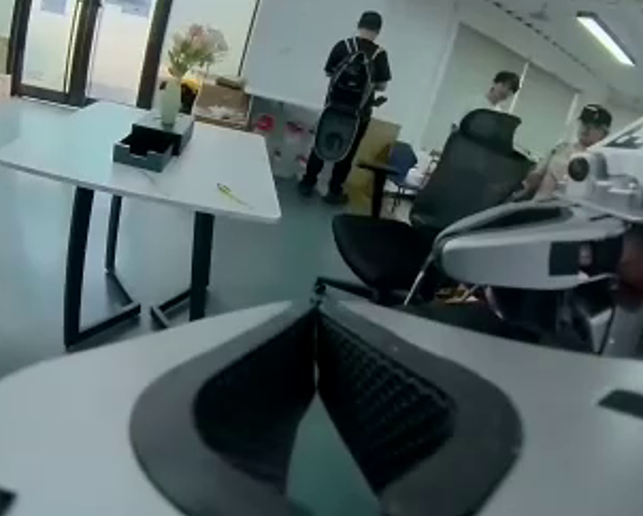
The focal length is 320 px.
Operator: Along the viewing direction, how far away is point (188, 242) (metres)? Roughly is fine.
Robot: 1.75 m
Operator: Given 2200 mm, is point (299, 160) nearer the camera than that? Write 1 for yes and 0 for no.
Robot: 0
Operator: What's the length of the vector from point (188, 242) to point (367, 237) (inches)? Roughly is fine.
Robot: 39 in
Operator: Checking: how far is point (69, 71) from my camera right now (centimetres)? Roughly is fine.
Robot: 246 cm
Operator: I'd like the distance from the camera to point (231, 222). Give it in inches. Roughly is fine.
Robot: 83 in
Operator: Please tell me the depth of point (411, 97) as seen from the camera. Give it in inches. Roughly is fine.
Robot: 136 in
